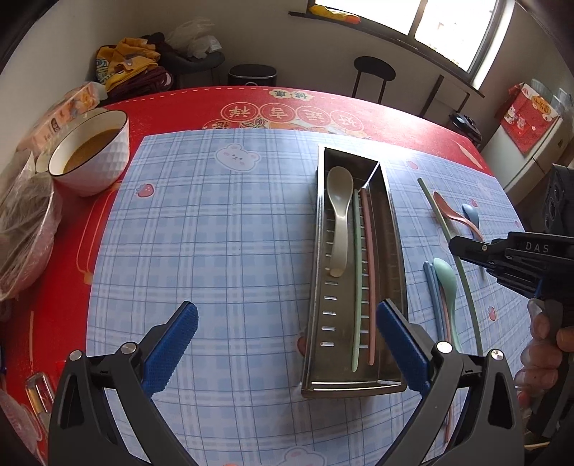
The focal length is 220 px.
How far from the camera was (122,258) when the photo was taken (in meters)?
0.200

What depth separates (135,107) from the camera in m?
0.355

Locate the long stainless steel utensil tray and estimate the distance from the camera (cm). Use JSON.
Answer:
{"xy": [396, 251], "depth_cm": 20.9}

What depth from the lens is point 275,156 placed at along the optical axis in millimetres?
307

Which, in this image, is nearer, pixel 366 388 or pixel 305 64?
pixel 366 388

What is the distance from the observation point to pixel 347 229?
0.776 ft

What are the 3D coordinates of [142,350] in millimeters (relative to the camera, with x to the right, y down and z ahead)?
(-55, 43, 64)

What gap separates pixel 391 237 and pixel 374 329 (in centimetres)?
10.0

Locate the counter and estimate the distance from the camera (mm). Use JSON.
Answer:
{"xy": [222, 251], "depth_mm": 224}

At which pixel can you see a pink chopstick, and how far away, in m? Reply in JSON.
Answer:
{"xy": [371, 272], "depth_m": 0.230}

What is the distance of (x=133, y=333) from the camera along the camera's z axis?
0.165 meters

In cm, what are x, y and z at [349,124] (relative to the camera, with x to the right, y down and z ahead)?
(13.3, -23.4, 39.6)

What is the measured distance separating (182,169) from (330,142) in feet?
0.794

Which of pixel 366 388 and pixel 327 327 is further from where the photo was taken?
pixel 327 327

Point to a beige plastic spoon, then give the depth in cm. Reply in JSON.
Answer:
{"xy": [339, 222], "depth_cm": 23.9}

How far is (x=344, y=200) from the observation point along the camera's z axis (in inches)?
10.48

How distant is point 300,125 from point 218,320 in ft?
1.125

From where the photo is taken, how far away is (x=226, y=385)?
0.526 feet

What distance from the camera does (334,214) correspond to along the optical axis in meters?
0.249

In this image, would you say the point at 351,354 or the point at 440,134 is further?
the point at 440,134
